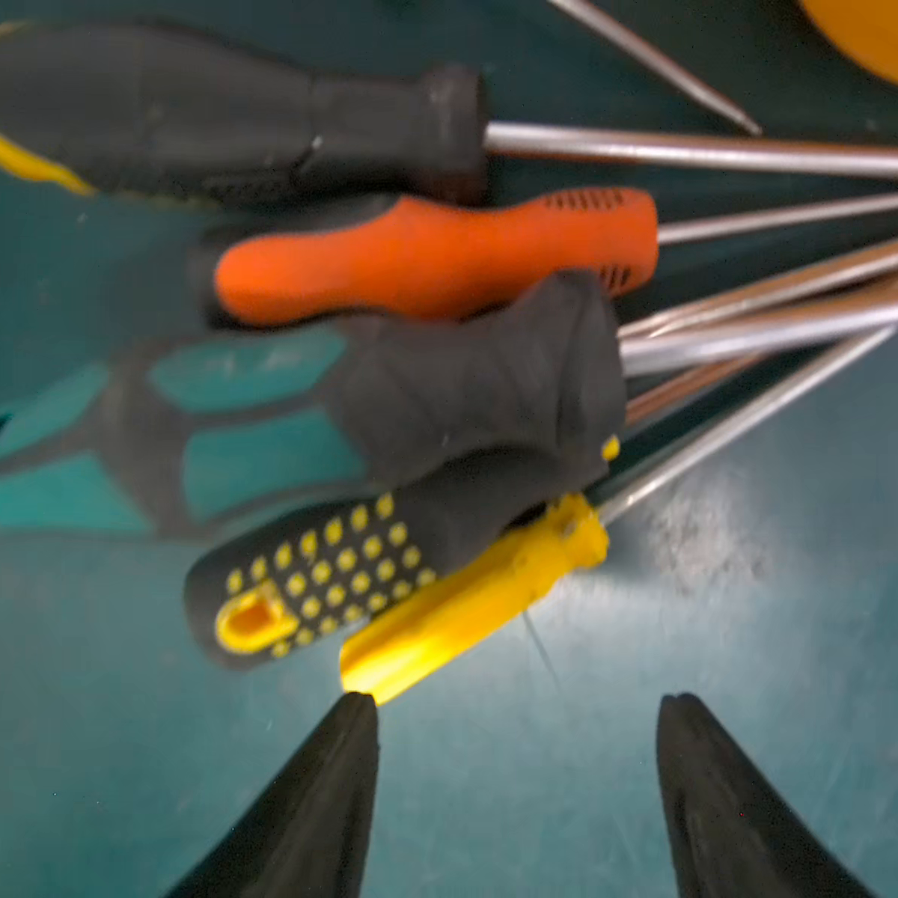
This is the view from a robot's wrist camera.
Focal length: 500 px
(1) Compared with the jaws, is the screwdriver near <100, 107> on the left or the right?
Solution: I'm going with left.
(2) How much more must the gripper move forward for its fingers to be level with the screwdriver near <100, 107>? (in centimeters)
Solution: About 2.9cm.
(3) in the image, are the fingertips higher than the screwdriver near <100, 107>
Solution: No.
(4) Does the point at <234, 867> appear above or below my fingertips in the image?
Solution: The point at <234, 867> appears below the fingertips in the image.
